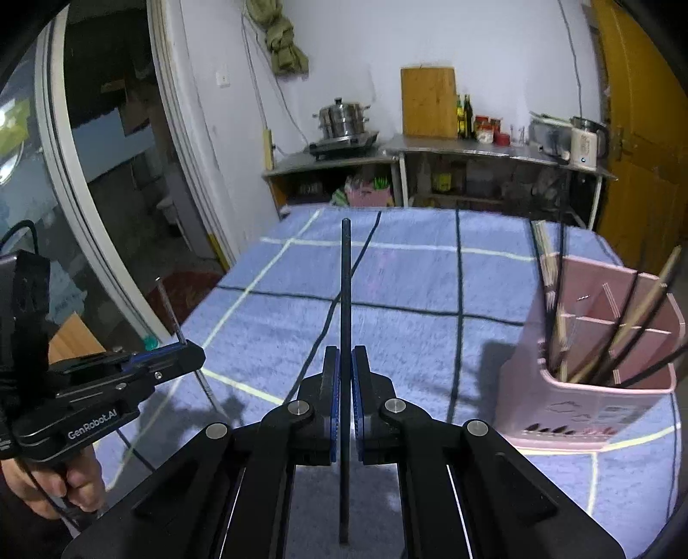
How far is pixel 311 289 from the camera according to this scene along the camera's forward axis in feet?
1.294

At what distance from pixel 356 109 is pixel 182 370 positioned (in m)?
1.383

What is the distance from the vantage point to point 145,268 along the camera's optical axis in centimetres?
226.5

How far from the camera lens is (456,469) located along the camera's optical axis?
61 mm

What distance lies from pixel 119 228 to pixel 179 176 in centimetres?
187.9

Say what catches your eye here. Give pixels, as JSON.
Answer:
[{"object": "black chopstick", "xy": [346, 275]}, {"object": "pink utensil holder", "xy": [593, 391]}]

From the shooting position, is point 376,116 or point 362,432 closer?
point 362,432

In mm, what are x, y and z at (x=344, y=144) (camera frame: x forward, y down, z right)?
(1123, -687, 15)

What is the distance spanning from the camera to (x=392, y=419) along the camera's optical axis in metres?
0.073

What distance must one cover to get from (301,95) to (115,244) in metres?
2.843

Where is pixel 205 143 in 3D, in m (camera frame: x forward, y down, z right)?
(0.971, -0.674, -0.628)

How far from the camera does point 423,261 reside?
1.300ft

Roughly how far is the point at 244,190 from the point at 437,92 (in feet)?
3.831

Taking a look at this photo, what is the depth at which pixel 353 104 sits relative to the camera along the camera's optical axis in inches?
43.36

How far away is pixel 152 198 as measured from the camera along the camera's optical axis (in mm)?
2550

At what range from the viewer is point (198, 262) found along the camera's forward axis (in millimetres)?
2053

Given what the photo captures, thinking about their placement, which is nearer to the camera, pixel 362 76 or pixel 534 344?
pixel 534 344

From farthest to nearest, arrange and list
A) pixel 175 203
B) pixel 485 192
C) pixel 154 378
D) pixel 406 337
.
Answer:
pixel 175 203 > pixel 485 192 > pixel 406 337 > pixel 154 378
